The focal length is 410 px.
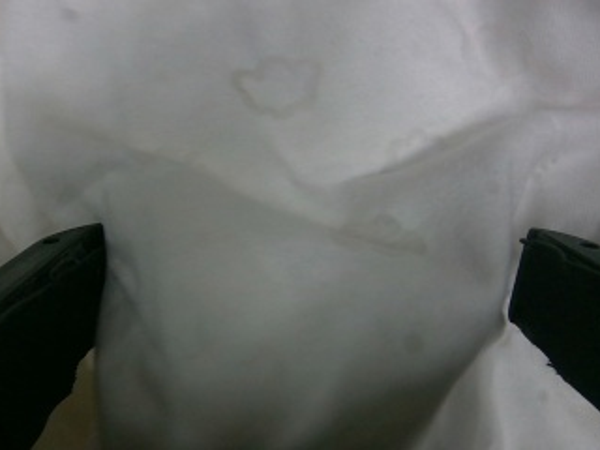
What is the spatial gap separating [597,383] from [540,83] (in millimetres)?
79

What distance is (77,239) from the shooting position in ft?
0.27

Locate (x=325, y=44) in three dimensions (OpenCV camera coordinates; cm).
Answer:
(0.7, -5.0, 11.4)

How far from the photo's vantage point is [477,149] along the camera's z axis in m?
0.10

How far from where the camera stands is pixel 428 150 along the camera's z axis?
0.319ft

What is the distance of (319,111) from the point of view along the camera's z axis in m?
0.10

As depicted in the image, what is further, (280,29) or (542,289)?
(280,29)

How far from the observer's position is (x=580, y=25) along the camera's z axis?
4.37 inches

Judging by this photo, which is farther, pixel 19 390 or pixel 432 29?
pixel 432 29

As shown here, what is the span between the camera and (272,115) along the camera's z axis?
0.317ft

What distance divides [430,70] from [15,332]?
0.11 meters

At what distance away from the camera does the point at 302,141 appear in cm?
9.6

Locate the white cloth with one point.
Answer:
(287,308)

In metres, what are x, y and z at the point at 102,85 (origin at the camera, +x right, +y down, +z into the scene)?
(-0.052, -0.036, 0.102)

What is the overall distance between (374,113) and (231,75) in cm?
3.6

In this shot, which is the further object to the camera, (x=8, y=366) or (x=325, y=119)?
(x=325, y=119)

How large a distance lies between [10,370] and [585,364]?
9.6cm

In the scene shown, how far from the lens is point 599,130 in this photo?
0.11 m
